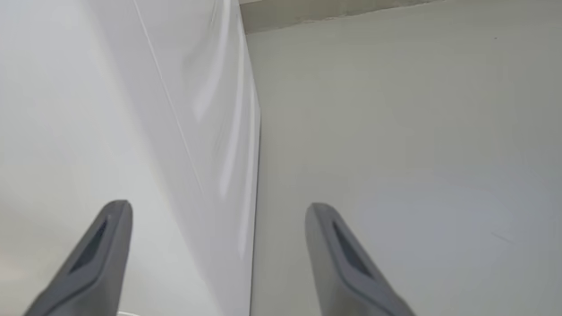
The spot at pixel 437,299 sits 18.8 in from the camera.
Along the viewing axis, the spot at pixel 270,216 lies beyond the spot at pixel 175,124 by 12.0 in.
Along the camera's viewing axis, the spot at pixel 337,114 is 28.3 in out.
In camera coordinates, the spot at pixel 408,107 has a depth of 27.8 in.
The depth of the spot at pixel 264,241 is 22.0 in.
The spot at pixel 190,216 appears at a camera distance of 11.7 in.
